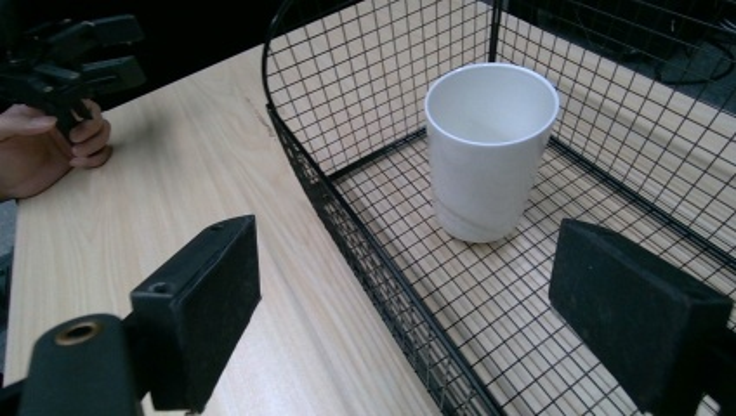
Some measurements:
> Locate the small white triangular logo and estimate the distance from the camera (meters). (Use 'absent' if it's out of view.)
absent
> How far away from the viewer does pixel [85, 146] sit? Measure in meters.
Approximately 0.387 m
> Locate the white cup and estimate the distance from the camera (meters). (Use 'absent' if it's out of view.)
[490, 148], 0.190 m
